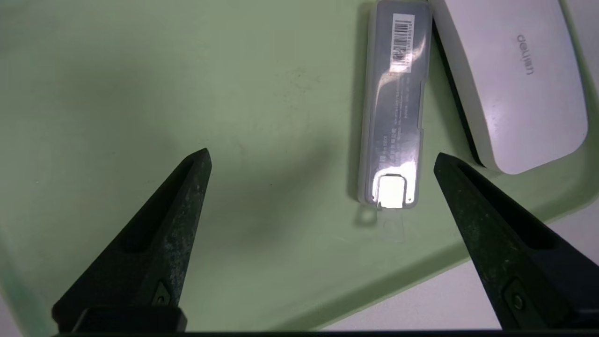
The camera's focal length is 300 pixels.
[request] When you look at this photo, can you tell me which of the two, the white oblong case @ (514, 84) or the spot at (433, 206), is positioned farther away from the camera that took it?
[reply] The spot at (433, 206).
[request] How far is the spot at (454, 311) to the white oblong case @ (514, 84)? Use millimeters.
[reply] 151 millimeters.
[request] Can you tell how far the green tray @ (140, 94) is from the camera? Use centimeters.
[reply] 18.6 centimeters.
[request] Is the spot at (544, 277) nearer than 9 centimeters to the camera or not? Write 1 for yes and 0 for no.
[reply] 1
